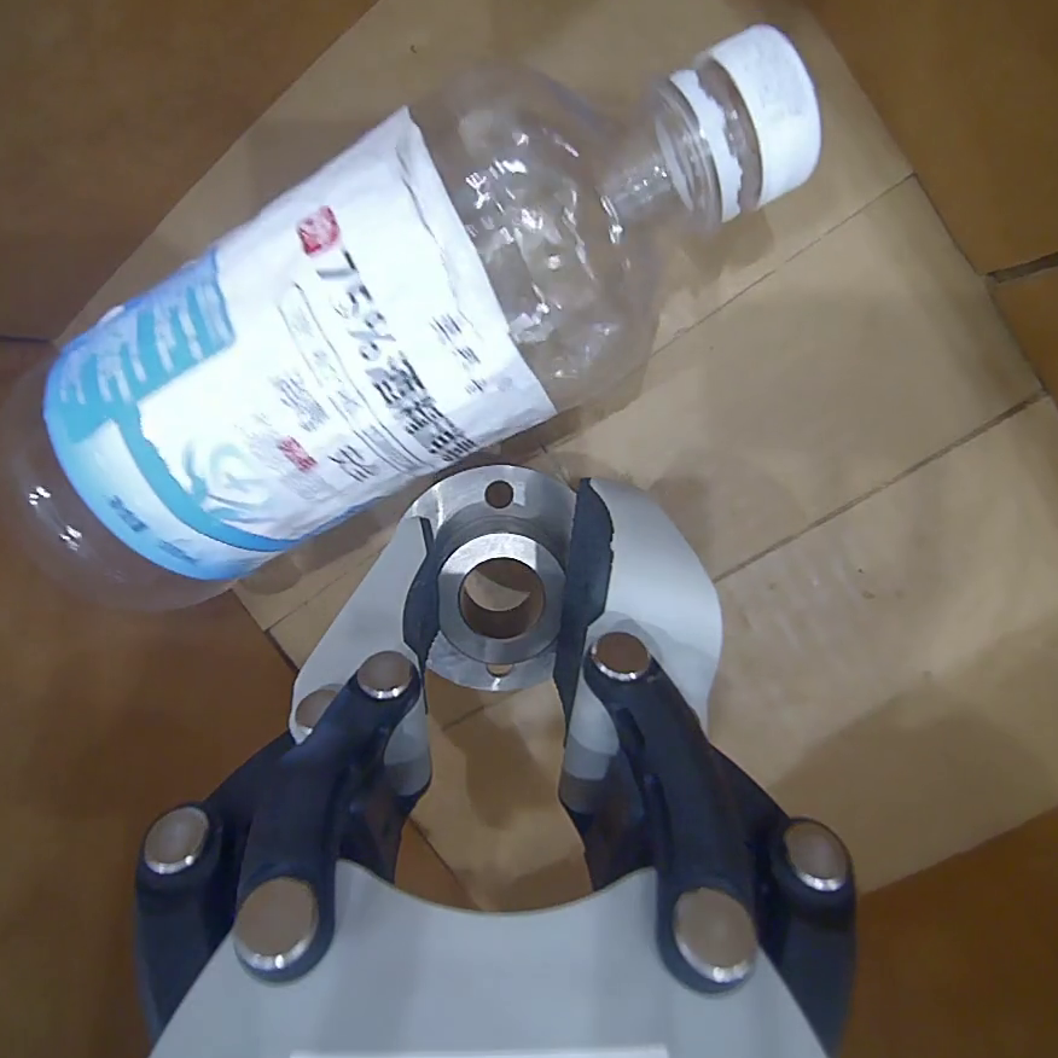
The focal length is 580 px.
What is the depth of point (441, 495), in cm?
12.8
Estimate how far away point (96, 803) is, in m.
0.117
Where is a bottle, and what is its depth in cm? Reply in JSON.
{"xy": [464, 275], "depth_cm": 9.2}
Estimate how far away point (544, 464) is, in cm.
15.7
